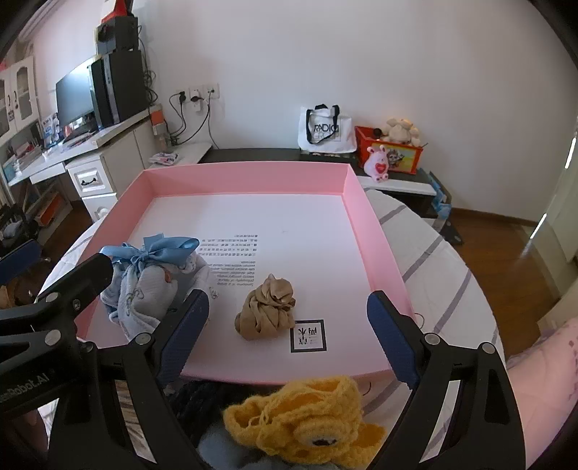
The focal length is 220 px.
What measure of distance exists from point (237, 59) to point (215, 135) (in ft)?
1.526

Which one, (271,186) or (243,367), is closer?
(243,367)

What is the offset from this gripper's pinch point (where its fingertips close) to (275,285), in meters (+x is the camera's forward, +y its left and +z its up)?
(0.019, 0.009, 0.002)

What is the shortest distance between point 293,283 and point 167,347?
142 mm

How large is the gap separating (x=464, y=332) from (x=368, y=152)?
1.000m

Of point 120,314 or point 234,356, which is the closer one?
point 120,314

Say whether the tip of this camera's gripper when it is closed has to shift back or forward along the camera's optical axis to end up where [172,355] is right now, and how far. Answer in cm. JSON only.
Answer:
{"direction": "back", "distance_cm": 6.2}

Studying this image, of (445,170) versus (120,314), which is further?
(445,170)

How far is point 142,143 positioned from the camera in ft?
3.032

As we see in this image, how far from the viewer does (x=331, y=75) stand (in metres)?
0.929

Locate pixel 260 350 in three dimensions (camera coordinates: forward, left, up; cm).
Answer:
(15.0, 2.0, -8.7)

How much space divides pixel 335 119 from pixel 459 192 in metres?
1.214

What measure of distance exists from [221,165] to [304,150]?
893 millimetres

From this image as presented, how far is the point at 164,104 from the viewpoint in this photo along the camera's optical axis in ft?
3.295

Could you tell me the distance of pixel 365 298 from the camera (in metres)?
0.186

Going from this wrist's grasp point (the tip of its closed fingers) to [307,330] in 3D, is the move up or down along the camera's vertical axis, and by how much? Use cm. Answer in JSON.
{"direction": "down", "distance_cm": 4.0}

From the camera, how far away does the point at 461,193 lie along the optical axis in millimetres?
1356

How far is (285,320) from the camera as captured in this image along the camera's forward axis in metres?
0.153

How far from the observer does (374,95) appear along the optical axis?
3.222ft

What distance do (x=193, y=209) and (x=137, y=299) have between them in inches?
7.14

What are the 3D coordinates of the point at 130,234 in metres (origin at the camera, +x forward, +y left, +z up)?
(0.236, 0.200, -0.001)

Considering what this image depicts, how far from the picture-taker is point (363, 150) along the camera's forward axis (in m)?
1.011

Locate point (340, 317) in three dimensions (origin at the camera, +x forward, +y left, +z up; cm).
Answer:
(17.2, -4.5, -7.0)

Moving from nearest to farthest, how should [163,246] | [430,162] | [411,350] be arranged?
[411,350] < [163,246] < [430,162]

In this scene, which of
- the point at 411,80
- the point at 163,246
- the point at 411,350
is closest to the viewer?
the point at 411,350

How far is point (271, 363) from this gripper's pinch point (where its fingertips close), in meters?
0.061

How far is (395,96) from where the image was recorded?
966 millimetres
